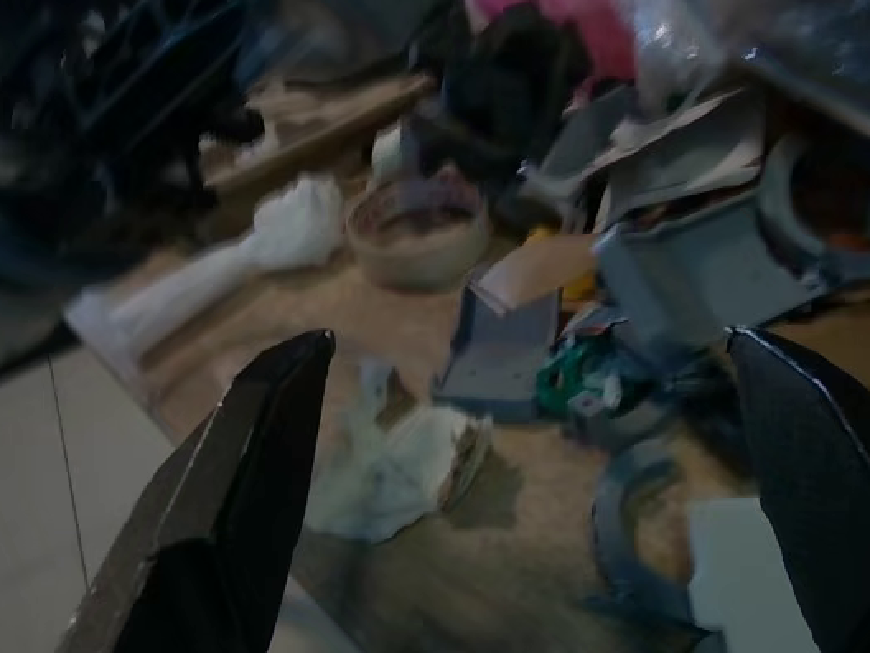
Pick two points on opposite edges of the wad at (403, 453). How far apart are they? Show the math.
Physical size ~ 5.4 cm
Opposite edges: (365, 540), (426, 402)
Size in pixels = sqrt((426 - 365)**2 + (540 - 402)**2) = 151 px
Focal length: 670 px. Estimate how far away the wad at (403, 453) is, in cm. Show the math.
Depth = focal length * physical size / size in pixels = 670 * 5.4 / 151 = 24.0 cm
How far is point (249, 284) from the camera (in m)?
0.374
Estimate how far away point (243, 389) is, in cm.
8.4
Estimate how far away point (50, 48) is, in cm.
15.9
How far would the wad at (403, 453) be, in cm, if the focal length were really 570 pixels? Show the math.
Depth = focal length * physical size / size in pixels = 570 * 5.4 / 151 = 20.4 cm
